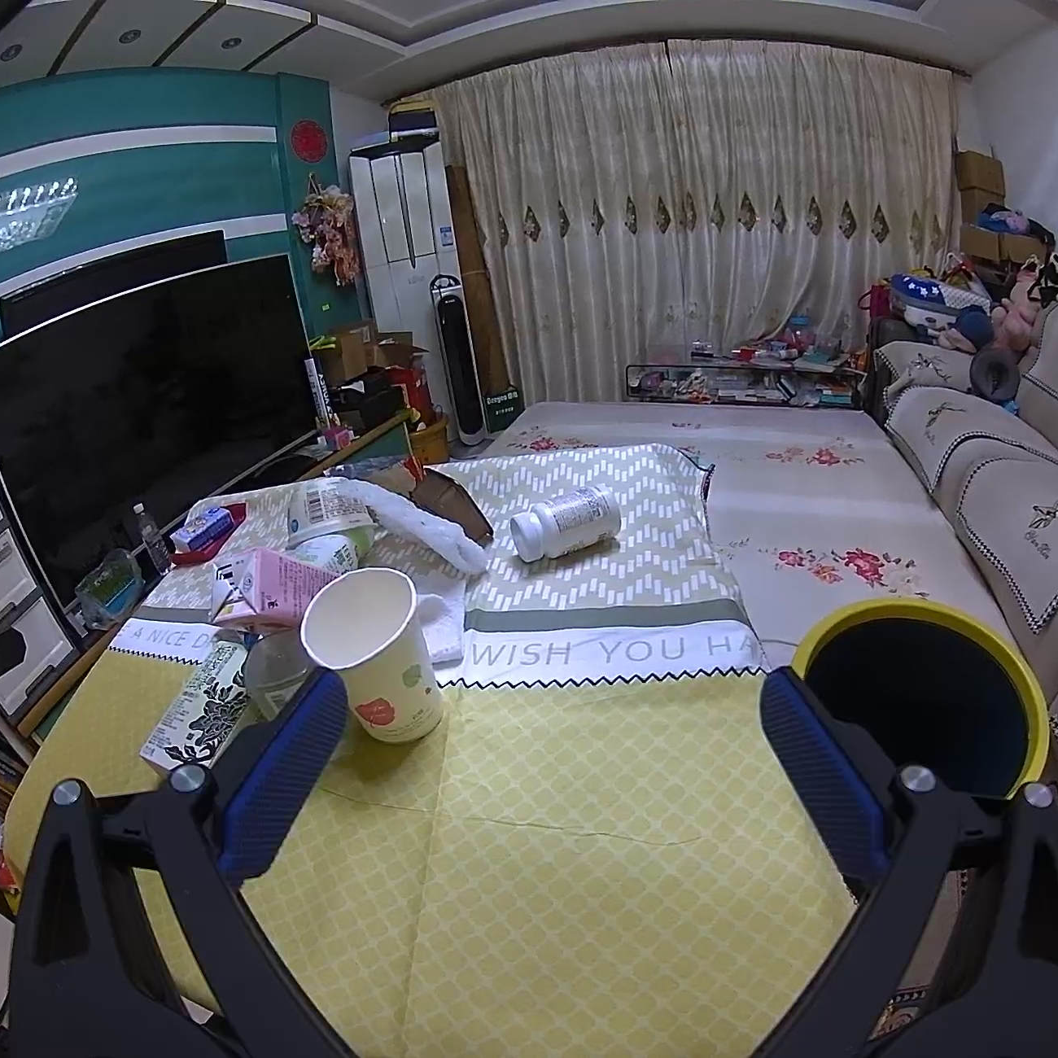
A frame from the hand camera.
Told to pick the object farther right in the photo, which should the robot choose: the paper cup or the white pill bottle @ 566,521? the white pill bottle
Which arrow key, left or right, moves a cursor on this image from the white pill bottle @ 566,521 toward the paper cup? left
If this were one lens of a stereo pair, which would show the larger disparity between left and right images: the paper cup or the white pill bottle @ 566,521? the paper cup
